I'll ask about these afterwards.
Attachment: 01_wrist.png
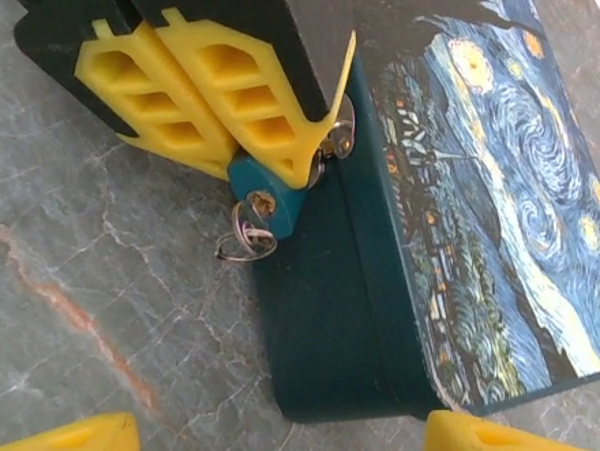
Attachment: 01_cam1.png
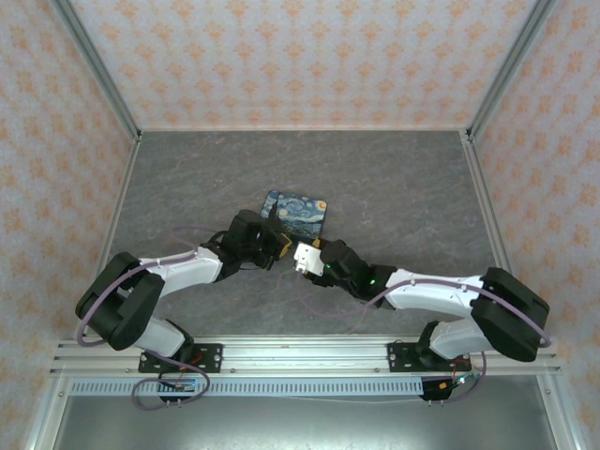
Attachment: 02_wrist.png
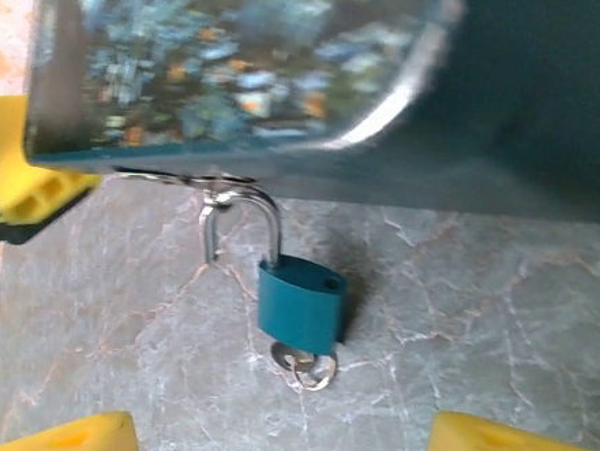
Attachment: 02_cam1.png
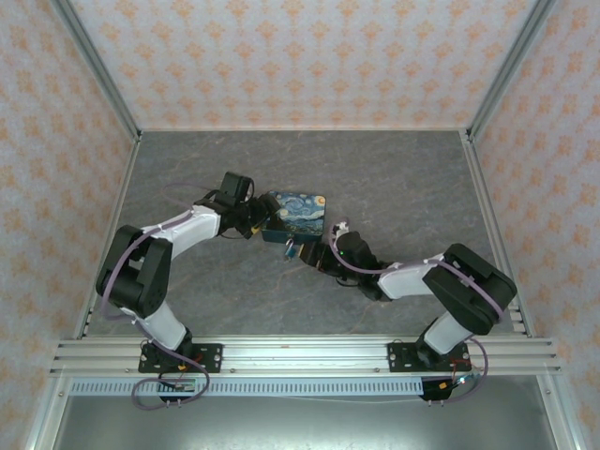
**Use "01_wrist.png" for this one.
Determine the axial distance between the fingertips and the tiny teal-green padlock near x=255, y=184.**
5.7 centimetres.

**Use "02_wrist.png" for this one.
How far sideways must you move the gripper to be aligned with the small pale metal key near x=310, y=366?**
0.9 centimetres right.

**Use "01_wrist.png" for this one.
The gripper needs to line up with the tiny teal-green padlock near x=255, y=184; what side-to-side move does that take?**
0.7 centimetres left.

